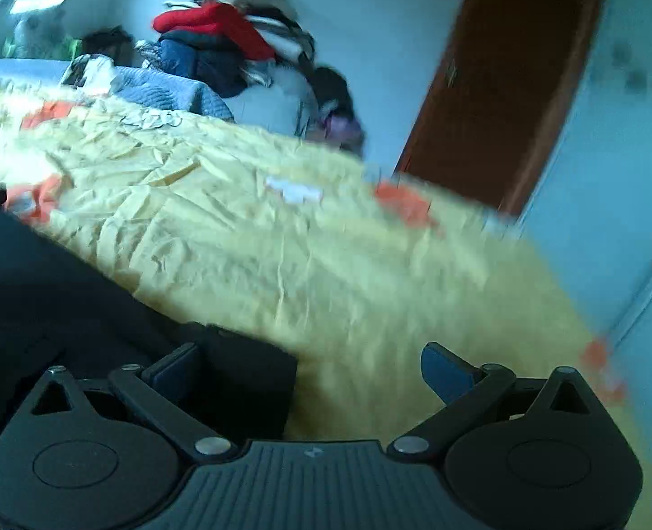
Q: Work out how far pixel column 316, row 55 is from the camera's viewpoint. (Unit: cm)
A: 188.3 cm
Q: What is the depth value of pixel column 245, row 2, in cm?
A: 137.4 cm
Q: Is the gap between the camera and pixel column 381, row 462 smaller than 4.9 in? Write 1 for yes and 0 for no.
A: 1
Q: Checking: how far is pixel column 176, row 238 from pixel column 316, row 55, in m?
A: 2.129 m
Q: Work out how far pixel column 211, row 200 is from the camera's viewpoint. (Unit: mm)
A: 278 mm
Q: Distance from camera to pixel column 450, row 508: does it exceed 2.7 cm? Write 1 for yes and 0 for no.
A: 1
